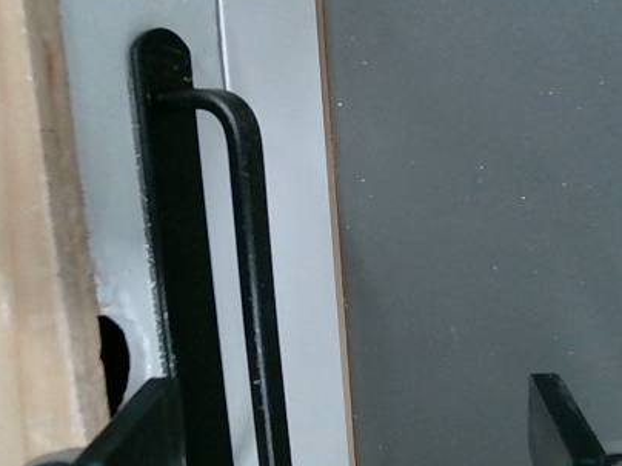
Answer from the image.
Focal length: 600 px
The axial distance from the jaws to the handle @ (168, 102) is 0.042 m.
Going by the hand-eye camera, the hand must shift toward the handle @ (168, 102) up.
Relative to my fingers, the handle @ (168, 102) is on my left.
